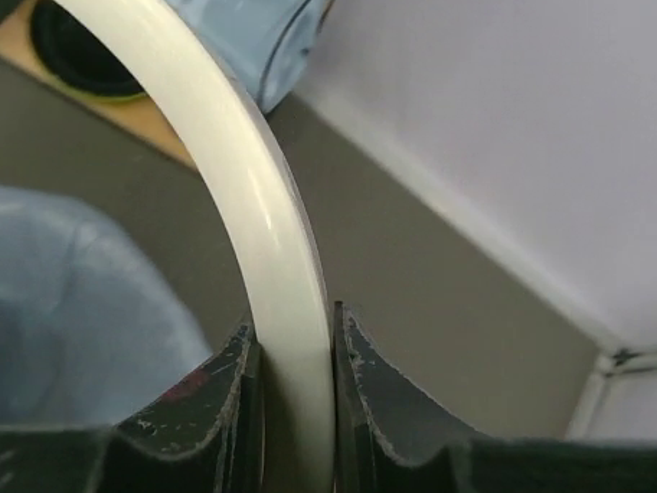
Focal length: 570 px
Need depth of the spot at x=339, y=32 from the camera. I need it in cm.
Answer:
about 63.1cm
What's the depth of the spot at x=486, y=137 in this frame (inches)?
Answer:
about 24.9in
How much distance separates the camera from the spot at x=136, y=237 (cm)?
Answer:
about 58.1cm
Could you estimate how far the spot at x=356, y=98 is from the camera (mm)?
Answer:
about 697mm
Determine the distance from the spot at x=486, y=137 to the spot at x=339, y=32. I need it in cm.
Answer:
about 20.3cm
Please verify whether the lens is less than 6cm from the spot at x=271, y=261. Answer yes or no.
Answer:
no
